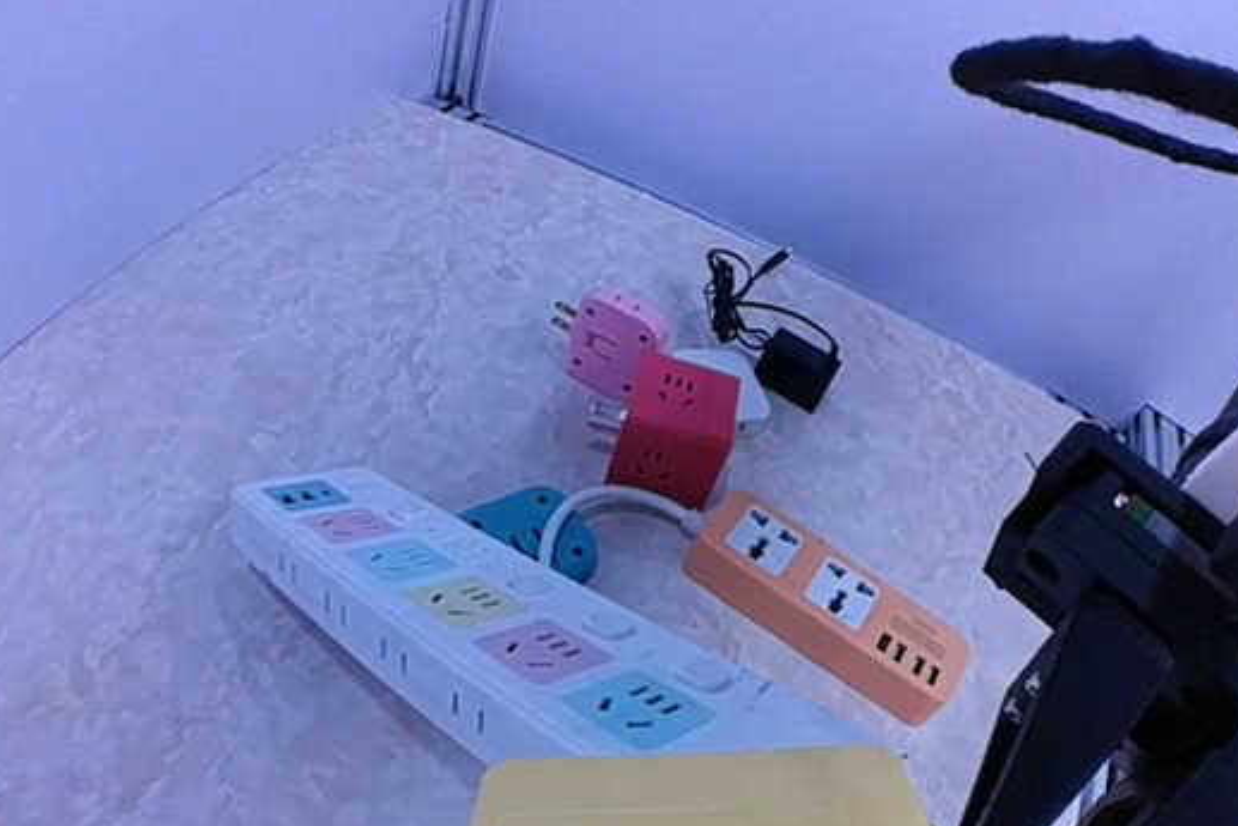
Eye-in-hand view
Q1. Would sliding the socket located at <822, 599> a little rightward in the image bring it nearer to the pink plug located at <614, 326>?
A1. no

Q2. Splitting the image with a vertical line between the blue plug located at <518, 515> and the socket, is the blue plug located at <518, 515> in the left or right part?
A2. left

Q3. If y grows downward from the top of the photo, does the pink plug located at <614, 326> have a bigger y than the socket?
A3. no

Q4. If y counts upward from the bottom of the image, does max(y of the socket, y of the pink plug located at <614, 326>) equal the y of the socket?
A4. no

